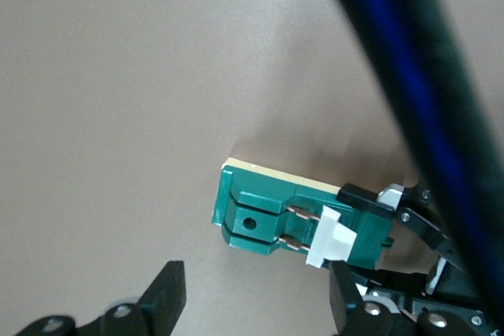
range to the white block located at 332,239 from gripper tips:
0.062 metres
